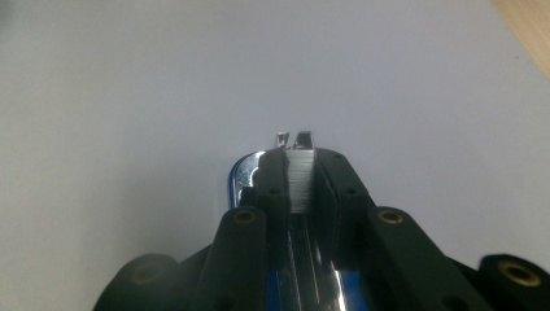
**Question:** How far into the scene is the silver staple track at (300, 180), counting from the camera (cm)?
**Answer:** 9.8 centimeters

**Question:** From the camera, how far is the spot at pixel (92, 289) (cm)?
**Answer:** 12.1 centimeters

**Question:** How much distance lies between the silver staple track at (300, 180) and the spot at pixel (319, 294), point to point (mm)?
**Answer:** 37 millimeters

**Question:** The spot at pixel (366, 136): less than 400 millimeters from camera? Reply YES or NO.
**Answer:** YES

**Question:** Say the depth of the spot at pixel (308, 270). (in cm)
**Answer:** 9.1 centimeters

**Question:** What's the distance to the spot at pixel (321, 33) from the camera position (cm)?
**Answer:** 19.5 centimeters

